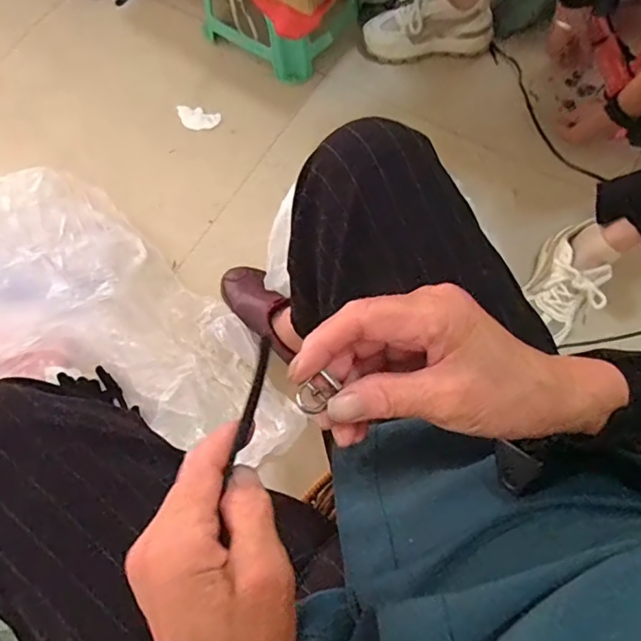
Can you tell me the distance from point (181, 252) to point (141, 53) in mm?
481

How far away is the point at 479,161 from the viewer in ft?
3.199

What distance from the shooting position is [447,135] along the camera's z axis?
3.305ft

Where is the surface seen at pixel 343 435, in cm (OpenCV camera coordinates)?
(1.1, 5.5, 24.9)

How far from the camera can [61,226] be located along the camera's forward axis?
33.88 inches

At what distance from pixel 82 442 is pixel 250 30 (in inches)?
33.89

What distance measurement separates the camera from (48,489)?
348mm

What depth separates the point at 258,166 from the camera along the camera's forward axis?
963 mm

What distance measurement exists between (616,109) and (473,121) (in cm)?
24.9

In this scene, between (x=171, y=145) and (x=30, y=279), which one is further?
(x=171, y=145)

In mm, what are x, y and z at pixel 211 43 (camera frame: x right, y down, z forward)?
(-222, -568, 1059)

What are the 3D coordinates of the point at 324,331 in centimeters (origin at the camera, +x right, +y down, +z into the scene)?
(0.2, 0.5, 23.1)

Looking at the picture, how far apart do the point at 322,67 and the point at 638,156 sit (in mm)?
595

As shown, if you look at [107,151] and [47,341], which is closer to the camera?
[47,341]

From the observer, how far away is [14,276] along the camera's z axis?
0.738m

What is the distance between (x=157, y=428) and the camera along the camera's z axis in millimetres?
744

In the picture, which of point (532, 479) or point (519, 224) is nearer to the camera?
point (532, 479)

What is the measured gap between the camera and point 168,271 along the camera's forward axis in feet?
2.888

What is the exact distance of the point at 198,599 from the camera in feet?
0.655

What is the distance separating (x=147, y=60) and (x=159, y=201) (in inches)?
13.68

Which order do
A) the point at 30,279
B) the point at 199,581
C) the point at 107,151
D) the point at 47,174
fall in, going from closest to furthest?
the point at 199,581
the point at 30,279
the point at 47,174
the point at 107,151

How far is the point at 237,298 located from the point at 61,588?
53.3 centimetres

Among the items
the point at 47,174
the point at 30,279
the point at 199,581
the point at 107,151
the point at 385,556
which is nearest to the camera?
the point at 199,581
